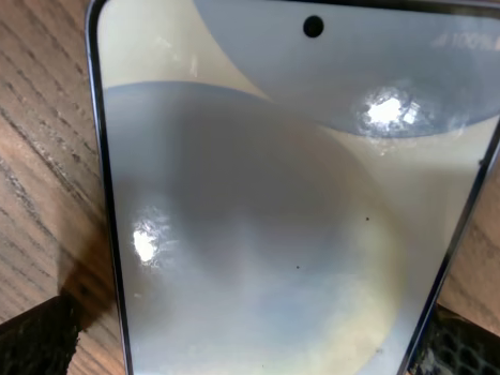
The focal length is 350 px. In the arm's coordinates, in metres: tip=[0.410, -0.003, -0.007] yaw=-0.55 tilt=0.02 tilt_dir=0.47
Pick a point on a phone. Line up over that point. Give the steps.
Phone: at (303, 118)
Where the gripper would land: (242, 316)
Offset right in the picture ≈ 0.012 m
Offset up in the picture ≈ 0.054 m
Picture right, in the arm's axes = (cos(yaw), sin(yaw)) = (cos(-0.55), sin(-0.55)) = (0.853, -0.523)
Picture up, in the arm's axes = (-sin(yaw), cos(yaw)) = (0.523, 0.853)
Move = offset right * picture right + offset up * picture up = 0.012 * (0.853, -0.523) + 0.054 * (0.523, 0.853) = (0.038, 0.040) m
Target = tip + move = (0.410, -0.003) + (0.038, 0.040) = (0.448, 0.037) m
Distance to move = sqrt(0.038^2 + 0.040^2) = 0.055 m
Lined up already (within 0.02 m)? 0.055 >= 0.02, so no
